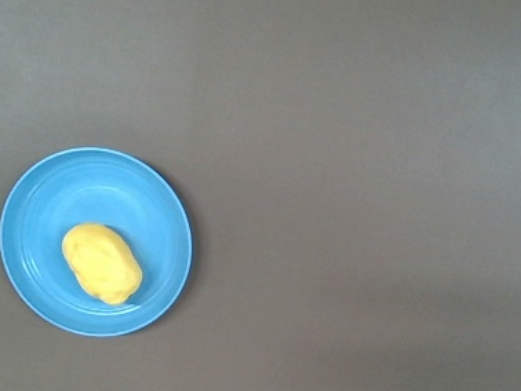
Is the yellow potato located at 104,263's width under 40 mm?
nope
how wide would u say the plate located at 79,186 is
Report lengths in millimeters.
198 mm
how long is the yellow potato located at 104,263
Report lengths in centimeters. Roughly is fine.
9 cm
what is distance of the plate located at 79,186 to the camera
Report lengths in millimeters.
552 mm
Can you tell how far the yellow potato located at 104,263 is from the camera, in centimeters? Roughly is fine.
53 cm
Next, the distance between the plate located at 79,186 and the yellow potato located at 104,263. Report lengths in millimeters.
91 mm
